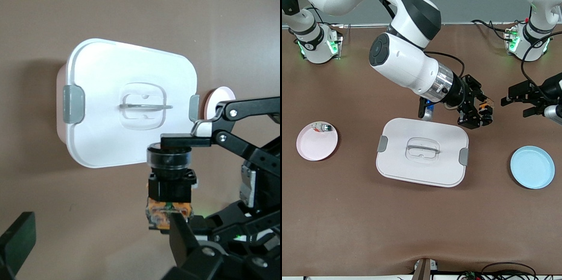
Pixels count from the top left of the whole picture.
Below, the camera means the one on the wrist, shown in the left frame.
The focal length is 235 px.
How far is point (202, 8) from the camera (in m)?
0.76
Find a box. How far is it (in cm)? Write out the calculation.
Location: (104, 99)
Edge pixels: (126, 44), (126, 164)
Apparent size = 164 − 44 = 120 px
Physical size ≈ 23.7 cm
Depth = focal length × physical size ÷ apparent size = 235 × 23.7 ÷ 120 = 46.4 cm
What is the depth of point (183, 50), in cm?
74.2
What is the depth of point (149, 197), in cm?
15.1
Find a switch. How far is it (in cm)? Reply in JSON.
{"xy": [170, 183], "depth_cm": 14.7}
